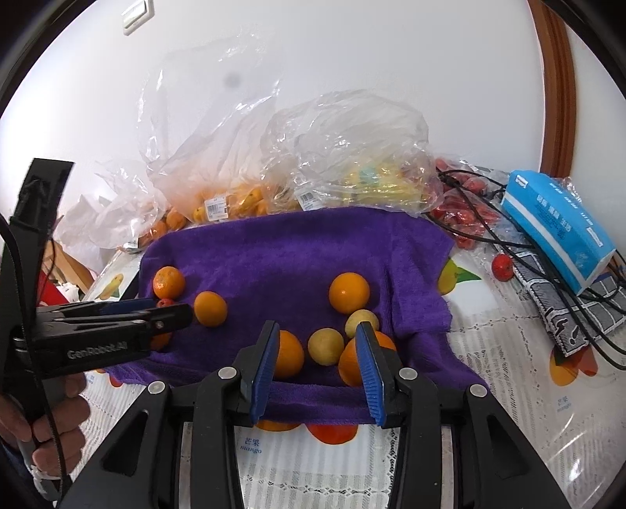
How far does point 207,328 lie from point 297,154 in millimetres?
211

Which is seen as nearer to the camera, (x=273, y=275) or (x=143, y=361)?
(x=143, y=361)

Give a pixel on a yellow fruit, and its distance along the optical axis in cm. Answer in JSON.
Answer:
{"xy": [325, 345], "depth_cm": 16.1}

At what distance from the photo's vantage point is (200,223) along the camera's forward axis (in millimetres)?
388

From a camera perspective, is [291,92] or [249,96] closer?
[249,96]

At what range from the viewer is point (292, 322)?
0.21 metres

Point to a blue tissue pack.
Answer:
(559, 223)

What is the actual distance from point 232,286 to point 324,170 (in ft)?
0.55

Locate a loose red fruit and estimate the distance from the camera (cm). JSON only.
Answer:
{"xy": [502, 268], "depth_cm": 19.0}

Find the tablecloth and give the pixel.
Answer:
[522,398]

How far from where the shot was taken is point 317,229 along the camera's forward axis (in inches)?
11.04

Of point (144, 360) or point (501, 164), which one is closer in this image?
point (144, 360)

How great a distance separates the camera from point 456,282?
0.20 m

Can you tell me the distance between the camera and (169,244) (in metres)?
0.31

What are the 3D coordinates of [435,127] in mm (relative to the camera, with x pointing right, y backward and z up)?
(208, -338, 246)

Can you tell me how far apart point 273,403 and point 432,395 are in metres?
0.11

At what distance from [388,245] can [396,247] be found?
2.3 cm

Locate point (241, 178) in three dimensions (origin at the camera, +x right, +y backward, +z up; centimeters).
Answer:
(-11.0, -32.1, 12.7)

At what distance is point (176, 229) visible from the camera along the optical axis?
393mm

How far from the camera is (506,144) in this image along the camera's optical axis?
1.049 ft

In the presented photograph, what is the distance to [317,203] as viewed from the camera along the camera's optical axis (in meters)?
0.31
